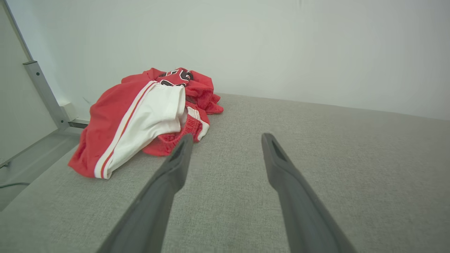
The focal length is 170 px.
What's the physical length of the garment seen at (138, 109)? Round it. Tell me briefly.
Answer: 19 centimeters or so.
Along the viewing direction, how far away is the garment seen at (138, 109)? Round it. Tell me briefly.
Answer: It's 25 centimeters away.
